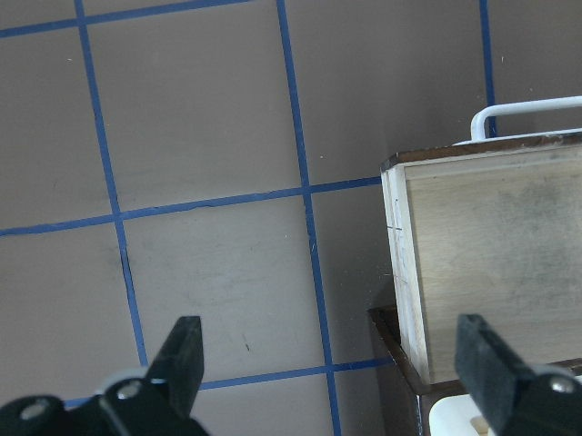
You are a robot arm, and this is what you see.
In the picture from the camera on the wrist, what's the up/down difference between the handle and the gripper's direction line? up 0.09 meters
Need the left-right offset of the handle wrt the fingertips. right 0.23 meters
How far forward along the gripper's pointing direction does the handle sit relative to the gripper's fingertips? 0.25 meters
